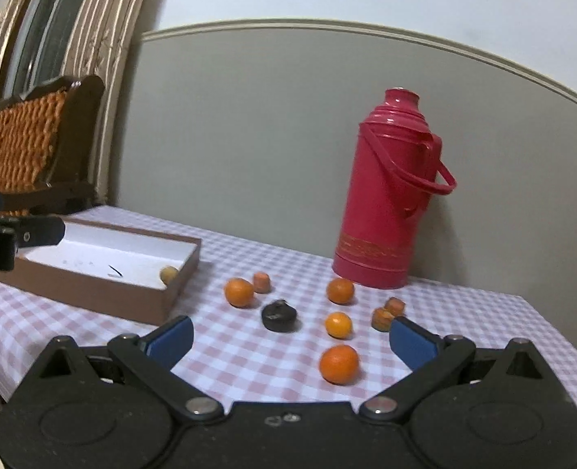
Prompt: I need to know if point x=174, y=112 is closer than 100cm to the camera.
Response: yep

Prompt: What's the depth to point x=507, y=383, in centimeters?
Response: 5.3cm

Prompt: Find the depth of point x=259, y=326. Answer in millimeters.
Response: 352mm

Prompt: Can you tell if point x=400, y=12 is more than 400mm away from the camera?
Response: yep

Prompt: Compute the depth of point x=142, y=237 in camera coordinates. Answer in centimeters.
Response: 48.7cm

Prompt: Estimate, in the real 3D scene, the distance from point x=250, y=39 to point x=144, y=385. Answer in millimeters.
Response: 816mm

